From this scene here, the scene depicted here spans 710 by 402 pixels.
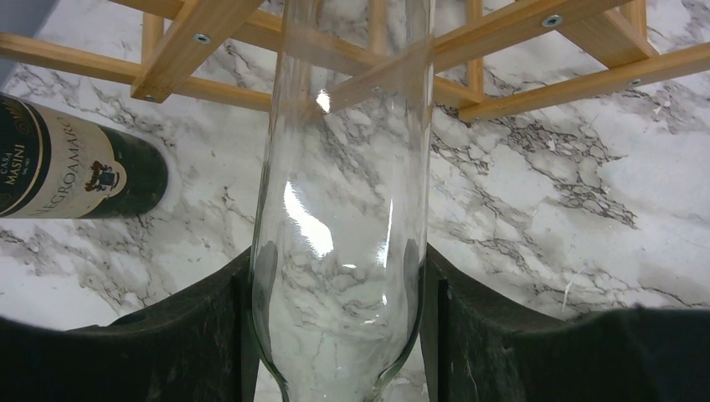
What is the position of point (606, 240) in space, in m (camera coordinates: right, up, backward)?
(0.198, -0.030, -0.286)

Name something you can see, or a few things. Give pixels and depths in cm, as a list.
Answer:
- wooden wine rack (194, 32): 16.4 cm
- wine bottle (342, 209): 10.7 cm

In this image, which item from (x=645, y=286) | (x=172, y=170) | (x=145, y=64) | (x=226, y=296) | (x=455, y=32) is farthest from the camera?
(x=172, y=170)

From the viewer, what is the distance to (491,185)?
0.978ft

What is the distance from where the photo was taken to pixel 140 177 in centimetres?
28.9

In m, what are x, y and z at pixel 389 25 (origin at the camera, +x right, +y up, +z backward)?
(0.011, 0.058, -0.118)

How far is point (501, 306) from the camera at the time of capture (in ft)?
0.27

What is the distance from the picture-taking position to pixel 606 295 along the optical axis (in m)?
0.28

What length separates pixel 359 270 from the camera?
106mm

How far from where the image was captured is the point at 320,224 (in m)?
0.11

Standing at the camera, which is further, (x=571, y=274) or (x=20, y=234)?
(x=20, y=234)

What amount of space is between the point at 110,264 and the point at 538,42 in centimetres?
42.3

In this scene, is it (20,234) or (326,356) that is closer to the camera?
(326,356)

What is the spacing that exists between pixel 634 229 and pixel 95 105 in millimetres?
482

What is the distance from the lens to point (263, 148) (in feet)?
1.05

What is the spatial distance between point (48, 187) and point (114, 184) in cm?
4.9

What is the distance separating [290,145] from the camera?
4.42 inches

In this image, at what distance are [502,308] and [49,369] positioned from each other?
7.8cm
